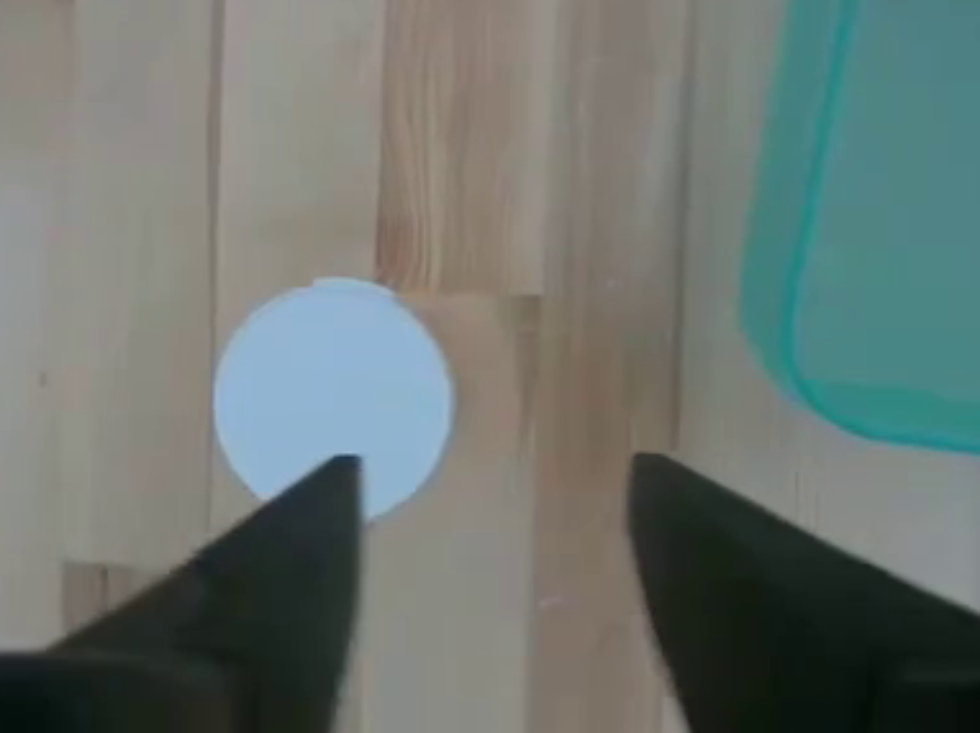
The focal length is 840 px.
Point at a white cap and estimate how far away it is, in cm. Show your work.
Location: (332, 375)
Edges: (220, 372), (451, 417)
Span in pixels = √((451 − 220)² + (417 − 372)²) = 235 px
True span ≈ 4.5 cm
Distance from the camera = focal length × true span / span in pixels = 840 × 4.5 / 235 = 16.1 cm
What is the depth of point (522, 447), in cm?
22.4
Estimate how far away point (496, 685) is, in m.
0.227
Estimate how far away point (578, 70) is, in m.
0.218
